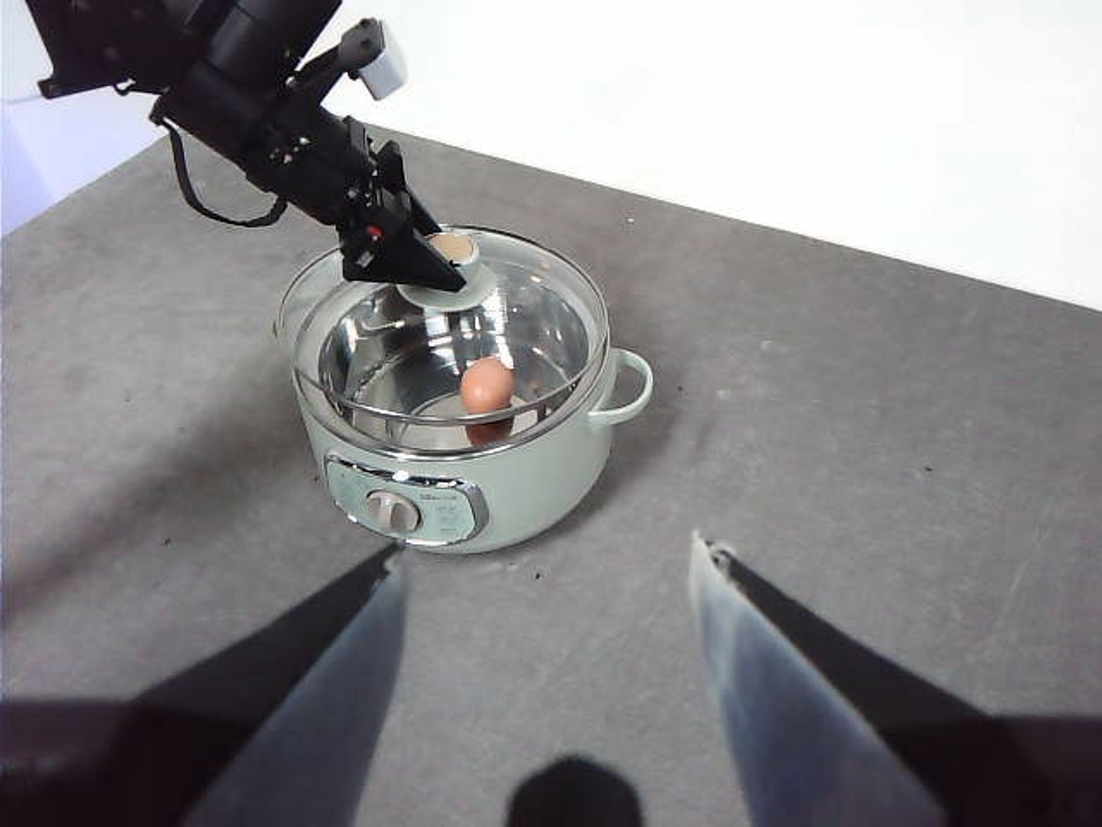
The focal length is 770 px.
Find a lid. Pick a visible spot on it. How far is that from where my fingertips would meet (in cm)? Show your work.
Where the fingertips would meet: pixel (564, 561), depth ≈ 13.4 cm
Lid: pixel (450, 329), depth ≈ 65.3 cm
Ahead = object depth - fingertip depth = 65.3 - 13.4 = 51.9 cm
Right of the fingertips ≈ -9.6 cm
Down from the fingertips ≈ -9.4 cm
Total distance = √(ahead² + right² + down²) = √(51.9² + (-9.6)² + (-9.4)²) = 53.6 cm
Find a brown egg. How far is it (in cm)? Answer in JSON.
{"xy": [486, 385], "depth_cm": 62.1}
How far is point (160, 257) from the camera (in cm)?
85.8
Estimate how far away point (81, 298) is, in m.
0.812
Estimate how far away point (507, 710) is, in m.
0.529
